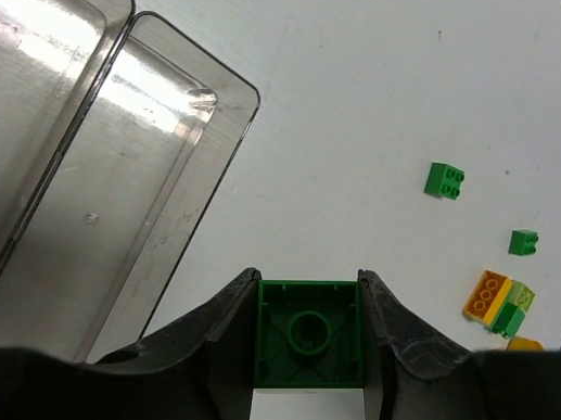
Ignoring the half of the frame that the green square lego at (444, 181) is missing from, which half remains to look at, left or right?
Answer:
right
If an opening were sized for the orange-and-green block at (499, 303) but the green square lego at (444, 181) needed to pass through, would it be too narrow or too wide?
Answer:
too wide
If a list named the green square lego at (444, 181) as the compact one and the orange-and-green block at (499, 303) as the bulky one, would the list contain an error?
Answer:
no
